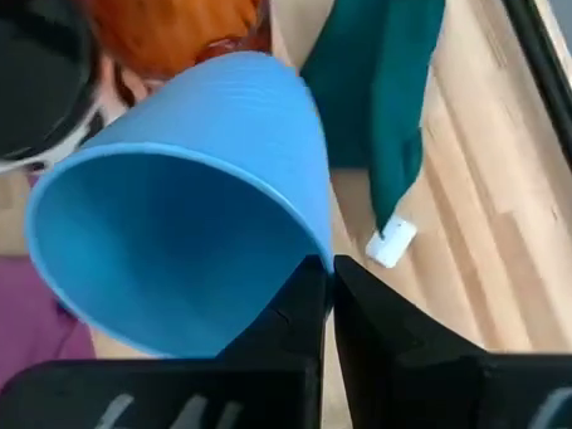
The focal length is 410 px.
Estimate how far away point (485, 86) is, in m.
0.430
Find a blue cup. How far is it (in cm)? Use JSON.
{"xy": [177, 217], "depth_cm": 14.9}
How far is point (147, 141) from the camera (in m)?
0.083
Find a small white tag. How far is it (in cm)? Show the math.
Location: (387, 247)
Edge pixels: (377, 260), (404, 220)
Apparent size = sqrt((404 - 377)^2 + (260 - 220)^2) = 48 px
Actual size: about 4.9 cm
Distance = focal length * actual size / apparent size = 410 * 4.9 / 48 = 41.9 cm
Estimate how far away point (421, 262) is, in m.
0.418
